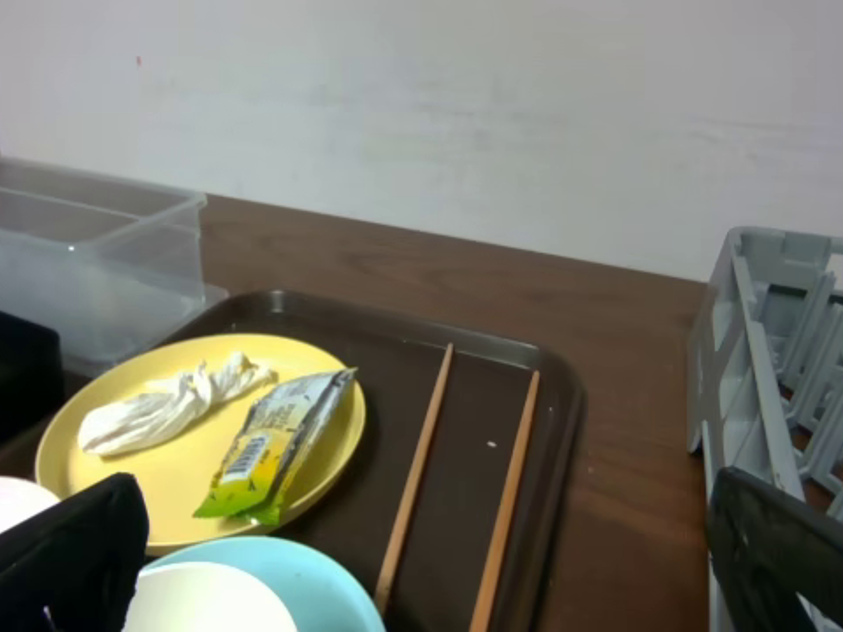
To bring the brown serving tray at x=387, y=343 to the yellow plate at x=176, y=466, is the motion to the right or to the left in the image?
Left
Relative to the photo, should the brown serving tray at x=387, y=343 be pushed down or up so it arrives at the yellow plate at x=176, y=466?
Down
